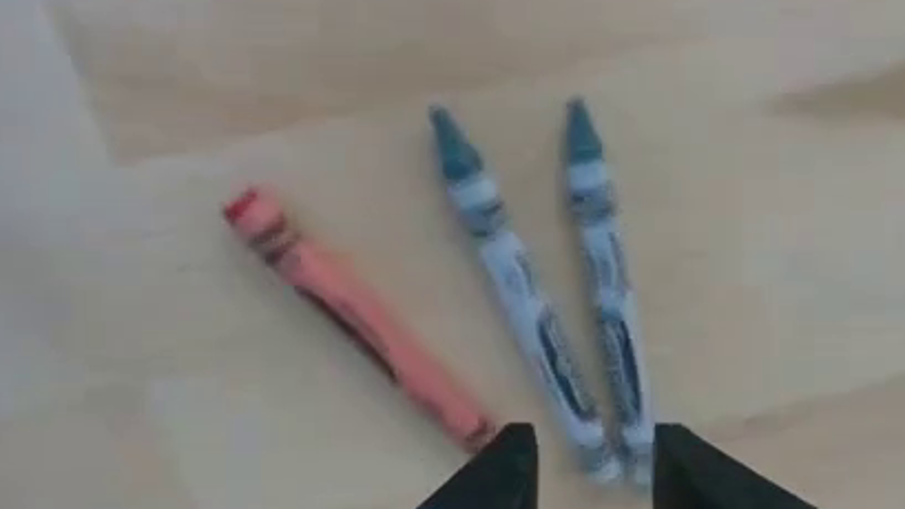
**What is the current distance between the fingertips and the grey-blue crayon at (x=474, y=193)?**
6.4 centimetres

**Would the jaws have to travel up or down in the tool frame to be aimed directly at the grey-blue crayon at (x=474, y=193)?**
up

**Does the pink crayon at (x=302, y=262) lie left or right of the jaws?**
left

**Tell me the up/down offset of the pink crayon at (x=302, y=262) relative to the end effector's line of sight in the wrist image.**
up 1.9 centimetres

